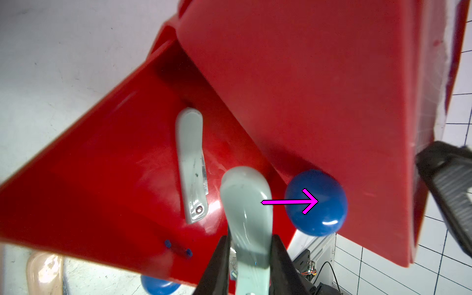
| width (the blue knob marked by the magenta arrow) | 2.7 cm |
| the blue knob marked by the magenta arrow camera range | 7.2 cm |
